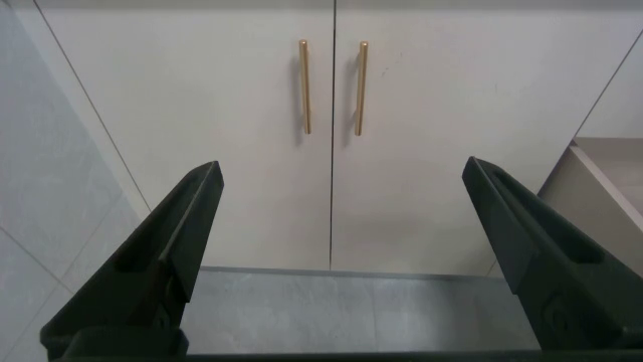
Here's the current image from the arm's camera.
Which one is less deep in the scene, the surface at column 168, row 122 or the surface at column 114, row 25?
the surface at column 114, row 25
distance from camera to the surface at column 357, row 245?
78.6 centimeters
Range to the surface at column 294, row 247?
80.1 centimeters
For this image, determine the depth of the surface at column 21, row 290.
48.3 centimeters
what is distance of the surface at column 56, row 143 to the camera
52.6 centimeters
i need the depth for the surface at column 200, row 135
57.7 centimeters
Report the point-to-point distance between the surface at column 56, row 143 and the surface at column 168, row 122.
17.5 centimeters
